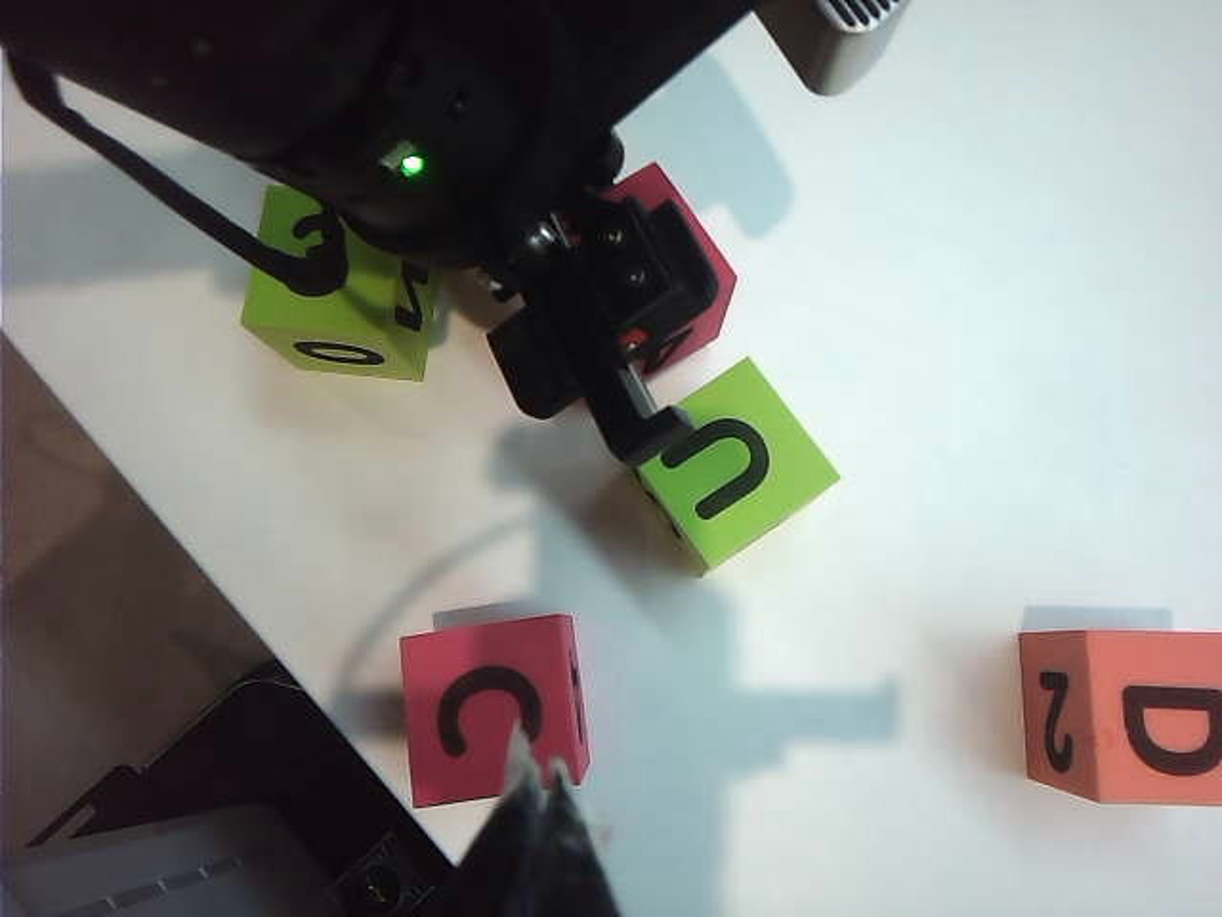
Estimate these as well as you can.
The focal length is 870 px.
<question>After a pan to centre the orange block near (x=1121, y=705) that goes twice as far as needed, on which side of centre does the orange block near (x=1121, y=705) end up, right or left?</question>
<answer>Left.</answer>
<question>Were the photo printed and hung upside down on a wall, which of the lime green cube near (x=749, y=467) or the orange block near (x=1121, y=705) would be seen nearer the floor?</question>
<answer>The lime green cube.</answer>
<question>Suppose the picture is reflected across a vertical line. Would the orange block near (x=1121, y=705) then sit to the left or right of the lime green cube near (x=749, y=467)?</question>
<answer>Left.</answer>
